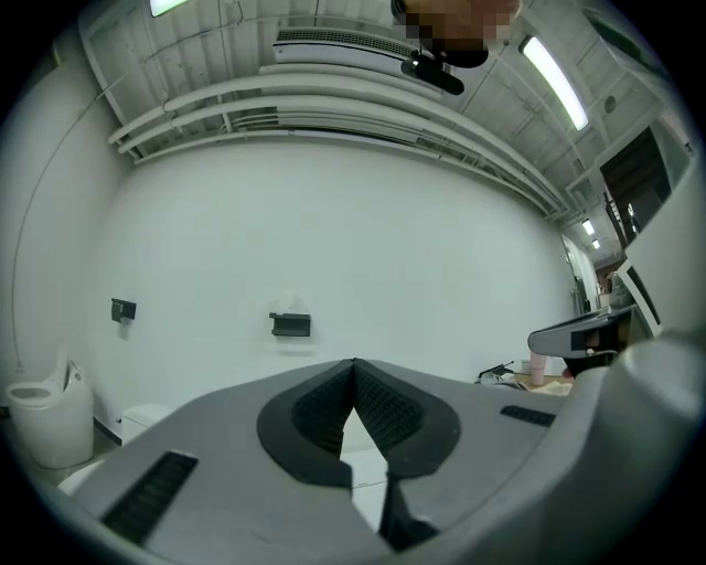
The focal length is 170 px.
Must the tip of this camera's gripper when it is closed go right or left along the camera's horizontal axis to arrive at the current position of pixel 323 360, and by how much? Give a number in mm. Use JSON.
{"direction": "left", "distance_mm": 138}

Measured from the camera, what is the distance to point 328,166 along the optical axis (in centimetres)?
110.1

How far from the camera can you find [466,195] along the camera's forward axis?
1.316 meters

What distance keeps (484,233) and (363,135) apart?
139.7cm

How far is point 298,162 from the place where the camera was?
1070mm

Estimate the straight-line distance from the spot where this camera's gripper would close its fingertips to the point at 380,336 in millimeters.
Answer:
744

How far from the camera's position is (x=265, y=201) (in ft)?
3.031

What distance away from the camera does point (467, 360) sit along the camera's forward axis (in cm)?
83.8

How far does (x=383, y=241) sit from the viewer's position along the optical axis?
97.3 centimetres

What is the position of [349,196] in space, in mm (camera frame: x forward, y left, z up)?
(1034, 15, 549)

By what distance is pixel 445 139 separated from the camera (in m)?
1.200

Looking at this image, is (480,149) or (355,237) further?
(480,149)

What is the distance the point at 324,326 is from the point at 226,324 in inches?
19.38

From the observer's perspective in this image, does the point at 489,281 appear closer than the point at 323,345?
No

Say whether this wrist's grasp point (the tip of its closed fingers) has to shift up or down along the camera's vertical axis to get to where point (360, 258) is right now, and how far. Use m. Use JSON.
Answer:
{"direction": "up", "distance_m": 0.170}

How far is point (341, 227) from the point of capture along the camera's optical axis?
95.1 centimetres

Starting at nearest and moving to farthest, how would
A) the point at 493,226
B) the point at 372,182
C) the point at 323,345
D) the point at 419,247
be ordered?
the point at 323,345 → the point at 419,247 → the point at 372,182 → the point at 493,226

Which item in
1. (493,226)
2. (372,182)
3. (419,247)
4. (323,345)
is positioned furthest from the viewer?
(493,226)

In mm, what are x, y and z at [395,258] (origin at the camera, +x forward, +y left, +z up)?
(950, -257, 123)

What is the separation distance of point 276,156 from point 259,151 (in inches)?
7.02

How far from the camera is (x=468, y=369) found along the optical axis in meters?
0.822

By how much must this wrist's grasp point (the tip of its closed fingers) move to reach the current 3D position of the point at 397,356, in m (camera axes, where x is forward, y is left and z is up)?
(0.677, -0.228, -0.341)

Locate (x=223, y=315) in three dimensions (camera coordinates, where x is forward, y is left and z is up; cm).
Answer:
(70.1, 63.8, -17.6)

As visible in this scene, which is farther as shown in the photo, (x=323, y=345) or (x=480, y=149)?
(x=480, y=149)

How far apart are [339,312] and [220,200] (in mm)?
1074

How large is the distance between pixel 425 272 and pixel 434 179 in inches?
38.29

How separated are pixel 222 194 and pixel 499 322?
2148 mm
